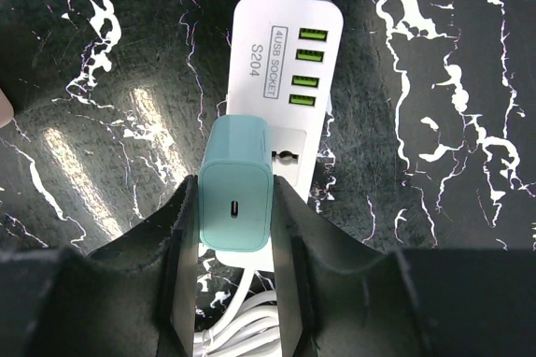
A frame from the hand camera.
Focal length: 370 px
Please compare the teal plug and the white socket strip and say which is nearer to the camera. the teal plug
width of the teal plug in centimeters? 2.7 cm
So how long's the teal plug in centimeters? 5.8 cm
